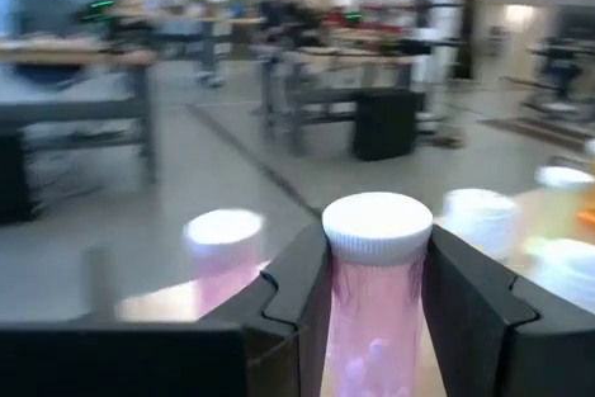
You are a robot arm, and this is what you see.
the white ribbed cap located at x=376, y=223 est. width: 1.0 inches.
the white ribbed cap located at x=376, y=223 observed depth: 3.8 inches.
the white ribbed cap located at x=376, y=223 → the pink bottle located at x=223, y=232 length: 3.2 inches.
